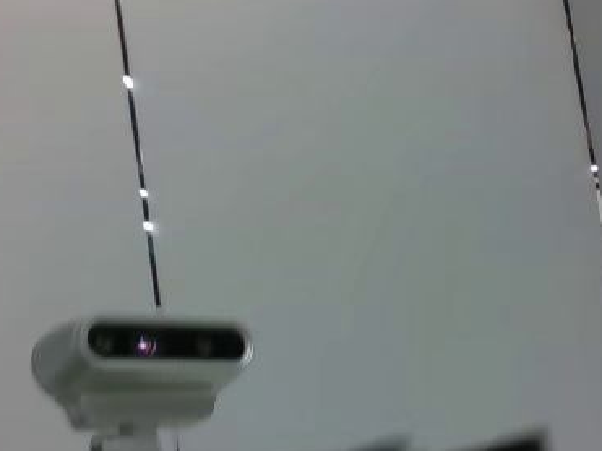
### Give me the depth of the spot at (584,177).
88.2 centimeters or so.

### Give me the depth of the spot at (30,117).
80.5 centimeters or so.

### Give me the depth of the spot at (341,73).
85.6 centimeters or so.

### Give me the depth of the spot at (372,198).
84.4 centimeters or so.

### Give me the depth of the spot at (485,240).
85.6 centimeters or so.

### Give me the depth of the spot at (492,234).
85.8 centimeters or so.

